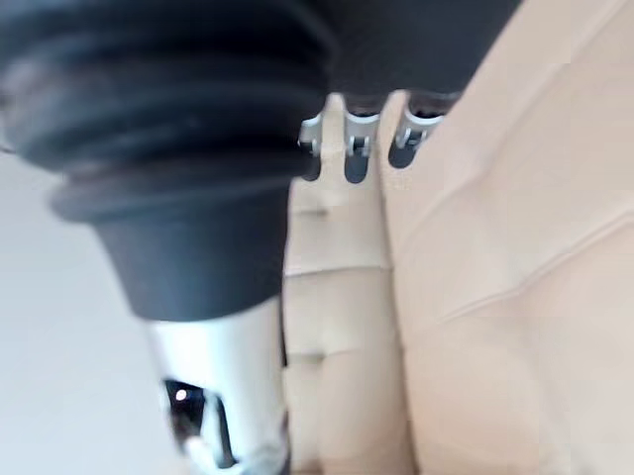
Report the depth value at point x=483, y=246. Tell me briefly. 435mm.
How far is point x=354, y=169 to point x=363, y=68? Tell me briefly. They're about 106mm apart.
Is the camera more than 120mm away from point x=363, y=68? Return a boolean. False
How far does point x=359, y=178 lie from the point of view of this shot? Tell me briefly. Depth: 186mm.
Is it the case that point x=354, y=169 lies farther from the camera than point x=571, y=250? Return a boolean. False
From where this photo was taken, how far away is point x=330, y=368? Tell me briefly. I'd estimate 607mm.
Could you check if point x=400, y=339 is closer to the camera than 300mm? Return a boolean. False
What's the as-the-crow-flies distance from point x=330, y=368 to point x=571, y=250? Tell me briefly. Roughly 446mm in a straight line.
